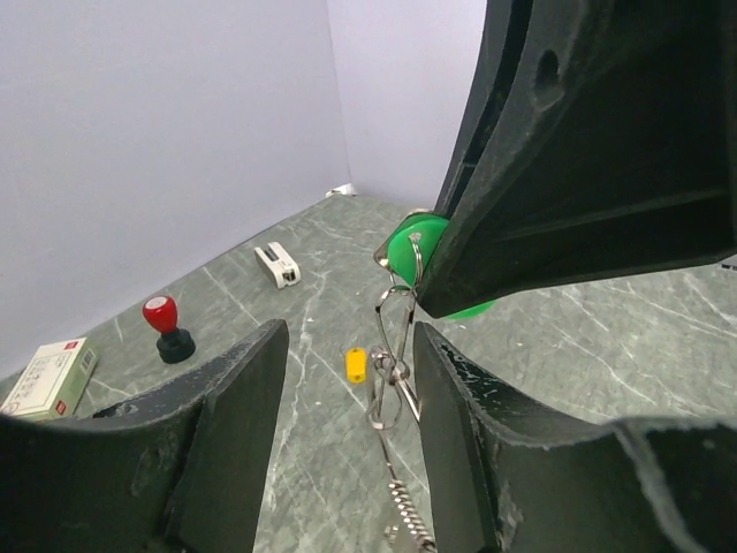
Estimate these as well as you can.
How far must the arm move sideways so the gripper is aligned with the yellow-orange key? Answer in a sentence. The side-to-side move that centers the gripper on the yellow-orange key is 18 millimeters to the left.
